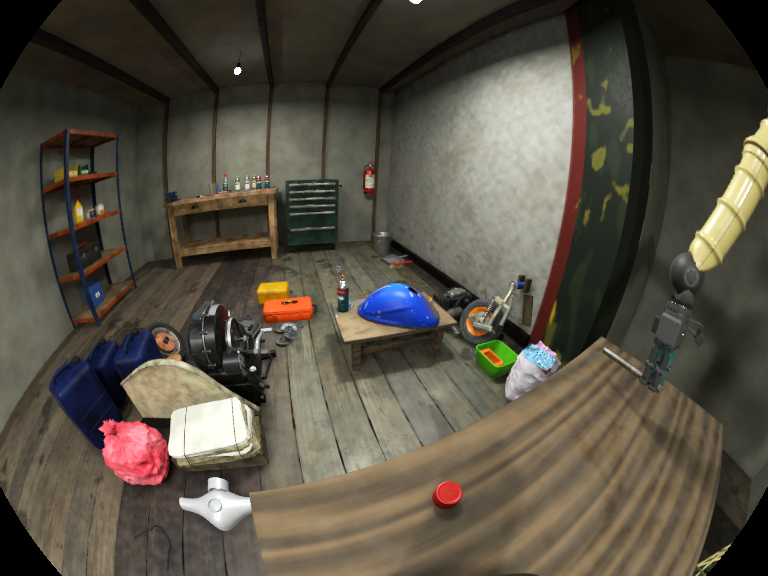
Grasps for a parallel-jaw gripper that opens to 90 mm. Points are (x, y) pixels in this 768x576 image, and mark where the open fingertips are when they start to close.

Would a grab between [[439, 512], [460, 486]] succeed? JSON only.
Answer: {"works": true}

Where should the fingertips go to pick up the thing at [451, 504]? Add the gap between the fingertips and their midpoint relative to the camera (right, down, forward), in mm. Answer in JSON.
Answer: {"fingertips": [[428, 487], [464, 507]], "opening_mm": 60, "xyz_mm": [86, 289, 271]}

